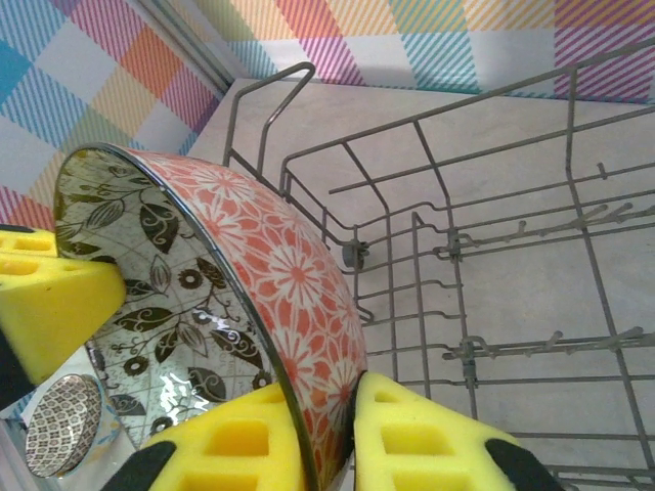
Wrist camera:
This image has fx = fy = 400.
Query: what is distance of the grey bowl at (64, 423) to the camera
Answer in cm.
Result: 52.7
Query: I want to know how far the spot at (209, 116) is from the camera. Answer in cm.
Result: 82.5
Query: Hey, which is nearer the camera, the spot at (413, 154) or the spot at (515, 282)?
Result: spot at (515, 282)
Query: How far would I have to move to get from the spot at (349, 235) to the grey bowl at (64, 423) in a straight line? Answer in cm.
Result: 45.0
